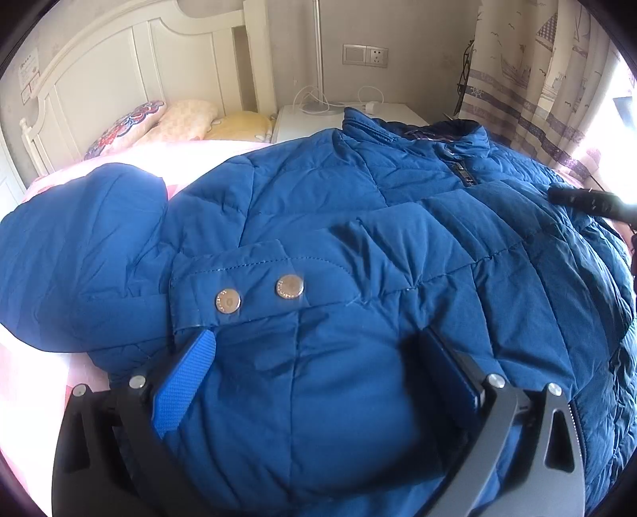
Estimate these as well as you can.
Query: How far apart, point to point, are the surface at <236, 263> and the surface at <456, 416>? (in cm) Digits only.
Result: 12.4
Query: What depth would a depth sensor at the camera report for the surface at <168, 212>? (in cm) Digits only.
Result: 17.3
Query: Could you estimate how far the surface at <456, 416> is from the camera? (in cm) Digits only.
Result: 6.6
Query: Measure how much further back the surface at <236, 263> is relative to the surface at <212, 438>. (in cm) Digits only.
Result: 5.3
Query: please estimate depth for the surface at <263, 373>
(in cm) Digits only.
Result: 9.4
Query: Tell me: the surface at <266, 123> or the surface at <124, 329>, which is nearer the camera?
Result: surface at <124, 329>
